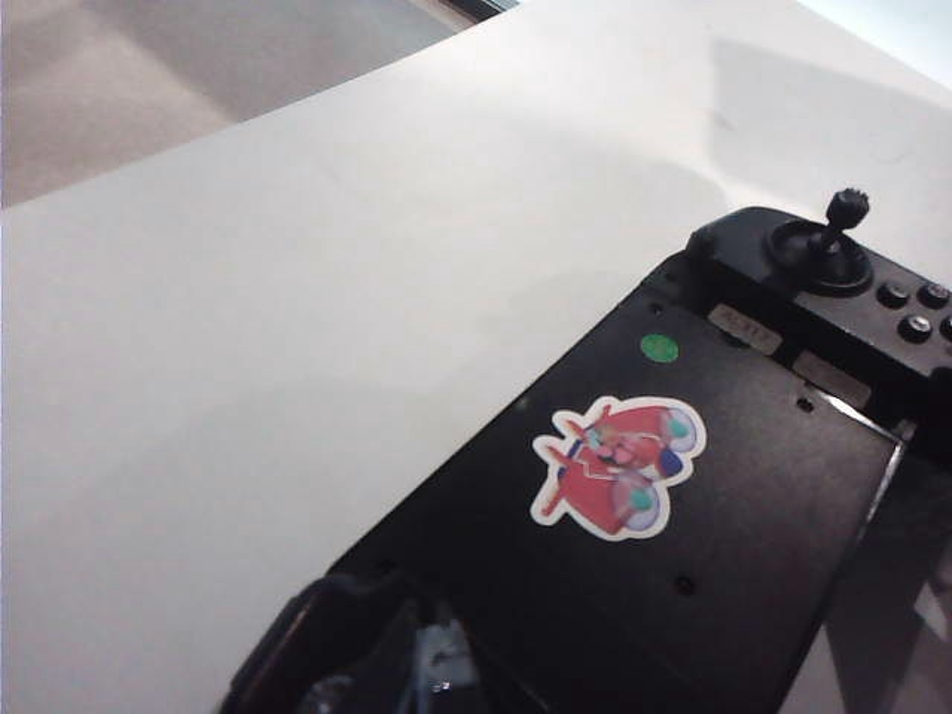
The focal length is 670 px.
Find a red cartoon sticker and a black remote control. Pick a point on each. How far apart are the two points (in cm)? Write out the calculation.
Red cartoon sticker: pixel (616, 460), depth ~ 15.9 cm
Black remote control: pixel (635, 543), depth ~ 14.6 cm
Offset across the image ~ 1.6 cm
Depth offset = 15.9 - 14.6 = 1.3 cm
Straight-line distance = sqrt(offset across the image**2 + depth offset**2) = sqrt(1.6**2 + 1.3**2) = 2.1 cm
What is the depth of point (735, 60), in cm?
34.6
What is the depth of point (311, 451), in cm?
17.3
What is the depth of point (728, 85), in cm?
32.8
